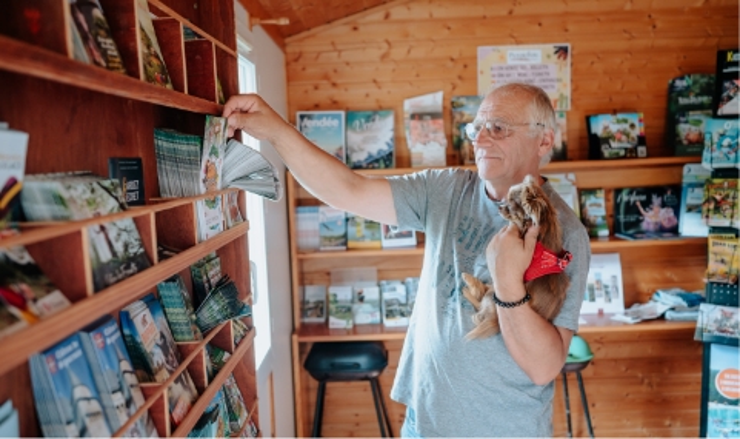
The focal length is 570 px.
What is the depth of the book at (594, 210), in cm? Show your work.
Endpoints: (590, 189), (596, 237)
Actual span ~ 27.7 cm
Span in the image = sqrt((596 - 590)**2 + (237 - 189)**2) = 48 px
Depth = focal length * actual span / span in the image = 570 * 27.7 / 48 = 328.9 cm
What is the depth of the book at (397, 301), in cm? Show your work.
Endpoints: (394, 280), (396, 327)
Actual span ~ 26.5 cm
Span in the image = sqrt((396 - 394)**2 + (327 - 280)**2) = 47 px
Depth = focal length * actual span / span in the image = 570 * 26.5 / 47 = 321.4 cm
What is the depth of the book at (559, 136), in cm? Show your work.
Endpoints: (560, 111), (559, 160)
Actual span ~ 27.8 cm
Span in the image = sqrt((560 - 559)**2 + (160 - 111)**2) = 49 px
Depth = focal length * actual span / span in the image = 570 * 27.8 / 49 = 323.4 cm
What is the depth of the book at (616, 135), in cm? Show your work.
Endpoints: (588, 135), (645, 135)
Actual span ~ 31.9 cm
Span in the image = 645 - 588 = 57 px
Depth = focal length * actual span / span in the image = 570 * 31.9 / 57 = 319.0 cm
